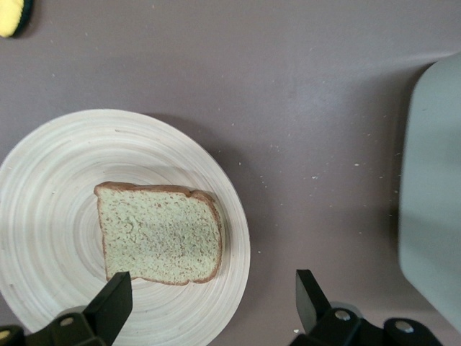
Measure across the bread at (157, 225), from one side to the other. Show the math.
Real size: about 11.1 cm
Edge pixels: (155, 282), (160, 185)
Size in the image = sqrt((160 - 155)^2 + (282 - 185)^2) = 97 px
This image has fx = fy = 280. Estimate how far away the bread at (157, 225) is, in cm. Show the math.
Distance = focal length * real size / size in the image = 280 * 11.1 / 97 = 32.0 cm
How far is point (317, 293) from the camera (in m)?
0.121
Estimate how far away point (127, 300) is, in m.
0.143
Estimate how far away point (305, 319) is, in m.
0.130
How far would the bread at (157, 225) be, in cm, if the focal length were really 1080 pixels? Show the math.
Distance = focal length * real size / size in the image = 1080 * 11.1 / 97 = 123.6 cm
